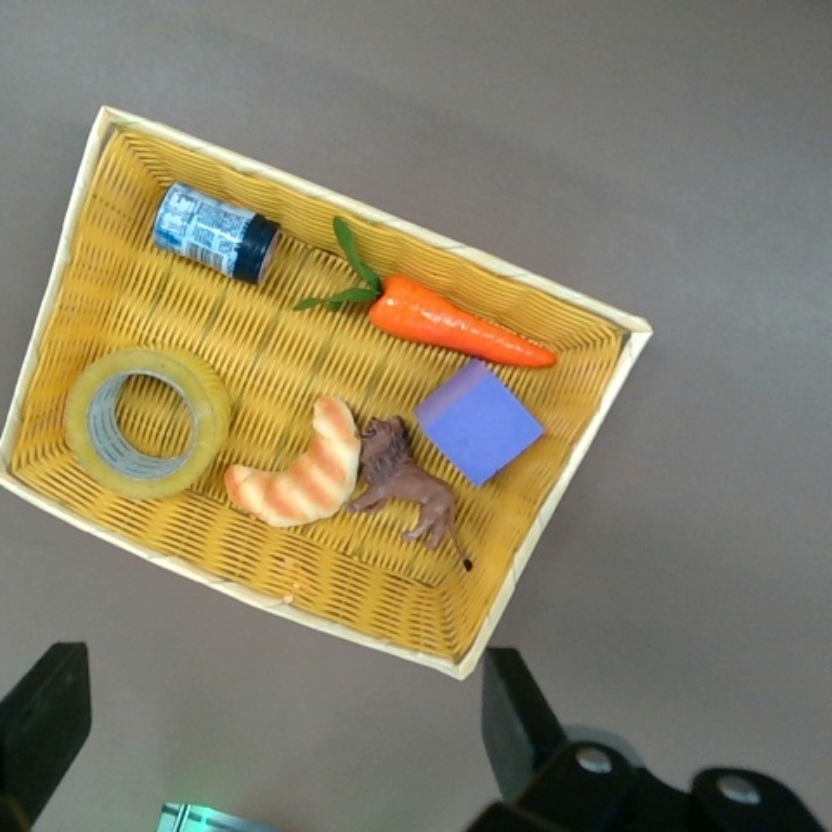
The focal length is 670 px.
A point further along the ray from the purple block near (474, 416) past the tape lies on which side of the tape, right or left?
left

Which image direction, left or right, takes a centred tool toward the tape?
left

